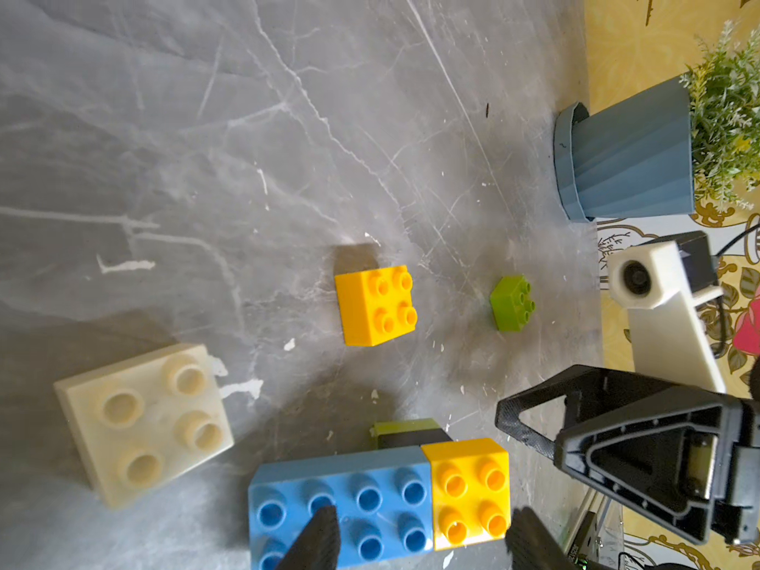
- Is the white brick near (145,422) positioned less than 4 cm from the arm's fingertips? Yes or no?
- no
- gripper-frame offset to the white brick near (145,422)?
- left by 7.1 cm, up by 2.3 cm and forward by 1.2 cm
